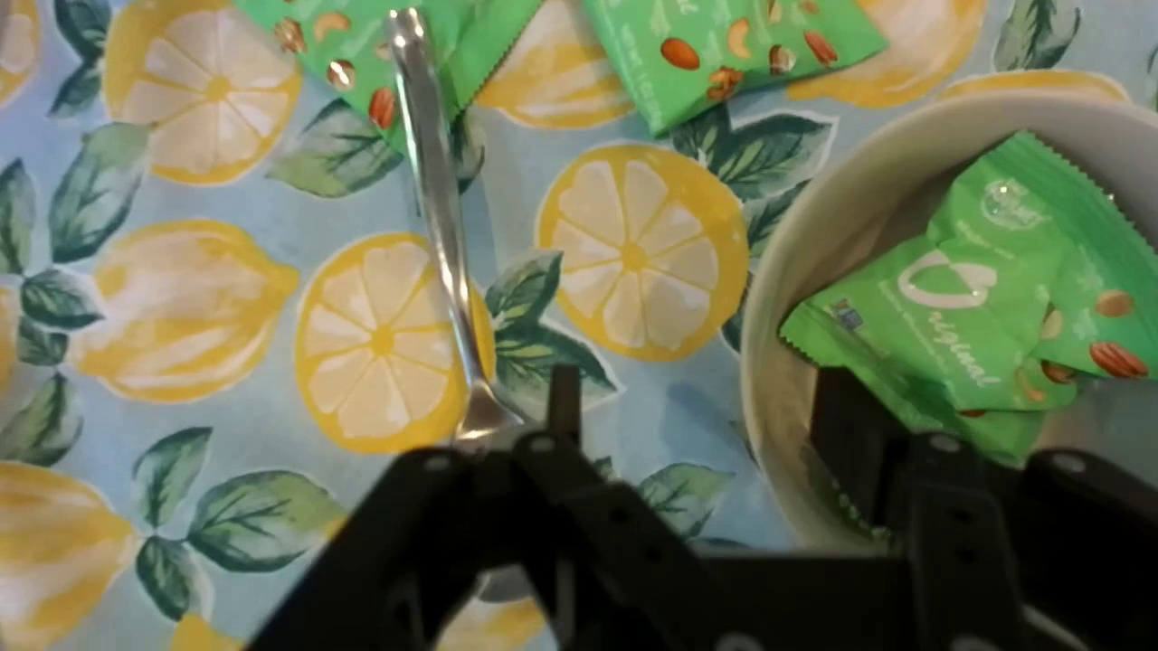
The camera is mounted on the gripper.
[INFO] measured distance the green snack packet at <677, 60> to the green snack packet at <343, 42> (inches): 5
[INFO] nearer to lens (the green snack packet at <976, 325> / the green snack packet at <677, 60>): green snack packet at <976, 325>
